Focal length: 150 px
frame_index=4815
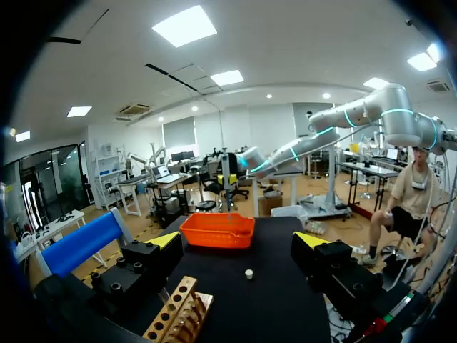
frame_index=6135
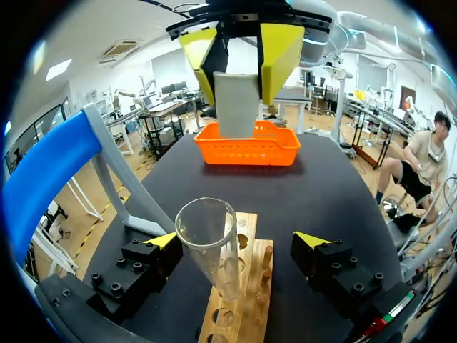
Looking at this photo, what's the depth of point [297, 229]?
0.3 meters
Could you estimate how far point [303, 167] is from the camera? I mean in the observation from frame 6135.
0.4 meters
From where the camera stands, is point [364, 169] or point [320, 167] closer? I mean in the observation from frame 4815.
Point [364, 169]
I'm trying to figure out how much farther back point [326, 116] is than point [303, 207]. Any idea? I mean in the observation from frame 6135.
3.2 meters
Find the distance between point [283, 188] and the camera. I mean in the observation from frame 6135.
0.4 meters
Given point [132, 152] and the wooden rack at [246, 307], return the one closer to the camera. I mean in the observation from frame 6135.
The wooden rack at [246, 307]
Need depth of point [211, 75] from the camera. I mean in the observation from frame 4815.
2.5 meters
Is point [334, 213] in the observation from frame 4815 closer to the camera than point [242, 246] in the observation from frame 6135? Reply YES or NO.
NO
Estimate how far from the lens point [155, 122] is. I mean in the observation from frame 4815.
4.9 meters
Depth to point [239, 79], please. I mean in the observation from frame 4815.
2.8 meters
